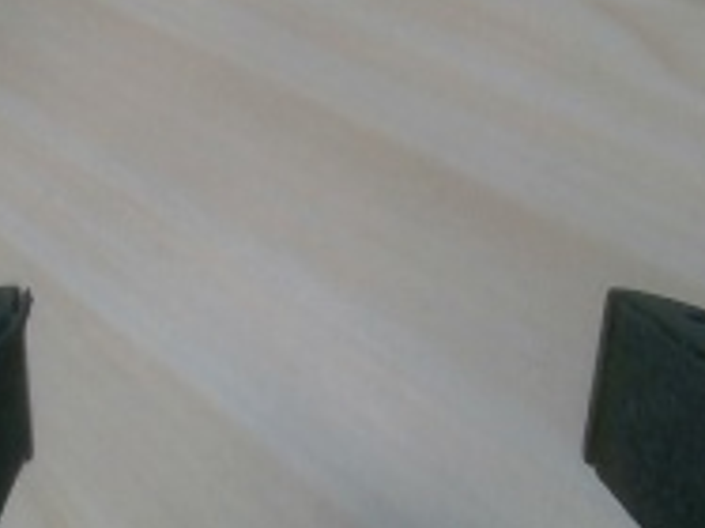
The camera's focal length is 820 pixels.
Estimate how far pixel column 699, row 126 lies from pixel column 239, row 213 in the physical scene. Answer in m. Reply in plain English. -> Roughly 0.108 meters in a straight line.
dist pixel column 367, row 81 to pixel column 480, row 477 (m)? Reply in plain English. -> Roughly 0.113 meters in a straight line.
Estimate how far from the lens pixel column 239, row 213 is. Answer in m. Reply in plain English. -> 0.200 meters.
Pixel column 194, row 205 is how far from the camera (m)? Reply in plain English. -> I'd say 0.204 meters.
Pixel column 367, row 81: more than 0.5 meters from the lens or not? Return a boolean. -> False
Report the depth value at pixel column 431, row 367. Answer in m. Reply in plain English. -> Close to 0.171 meters.
